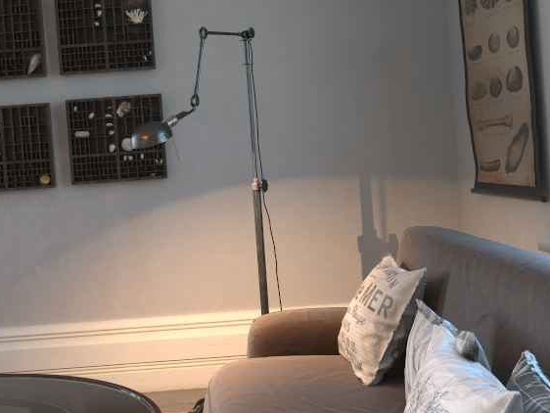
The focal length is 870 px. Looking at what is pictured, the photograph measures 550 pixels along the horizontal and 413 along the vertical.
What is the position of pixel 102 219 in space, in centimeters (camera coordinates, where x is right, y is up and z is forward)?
(-85, -7, 423)

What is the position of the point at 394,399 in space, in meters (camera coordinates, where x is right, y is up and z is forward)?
(0.33, -0.53, 2.47)

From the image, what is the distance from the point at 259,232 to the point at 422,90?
134 centimetres

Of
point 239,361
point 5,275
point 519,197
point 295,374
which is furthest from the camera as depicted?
point 5,275

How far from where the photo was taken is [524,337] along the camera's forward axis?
2.01m

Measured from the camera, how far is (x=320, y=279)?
14.3 feet

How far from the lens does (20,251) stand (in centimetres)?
419

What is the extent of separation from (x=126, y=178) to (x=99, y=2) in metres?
0.87

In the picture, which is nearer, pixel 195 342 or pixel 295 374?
pixel 295 374

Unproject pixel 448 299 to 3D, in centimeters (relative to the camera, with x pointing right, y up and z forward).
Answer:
(49, -26, 254)

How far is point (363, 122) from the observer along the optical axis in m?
4.34

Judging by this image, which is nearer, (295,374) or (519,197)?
(295,374)

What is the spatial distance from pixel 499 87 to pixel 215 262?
1578 millimetres

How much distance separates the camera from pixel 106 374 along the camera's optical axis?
167 inches

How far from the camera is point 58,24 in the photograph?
4.08 metres

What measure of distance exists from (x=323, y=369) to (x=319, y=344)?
0.96ft

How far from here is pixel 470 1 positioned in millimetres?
3867

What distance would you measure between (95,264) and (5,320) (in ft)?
1.71

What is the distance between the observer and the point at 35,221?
165 inches

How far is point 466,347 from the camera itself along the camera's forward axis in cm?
182

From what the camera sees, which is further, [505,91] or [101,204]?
[101,204]

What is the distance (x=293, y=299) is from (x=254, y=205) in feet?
3.21

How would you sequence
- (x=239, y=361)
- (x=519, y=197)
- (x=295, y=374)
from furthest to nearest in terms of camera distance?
(x=519, y=197), (x=239, y=361), (x=295, y=374)
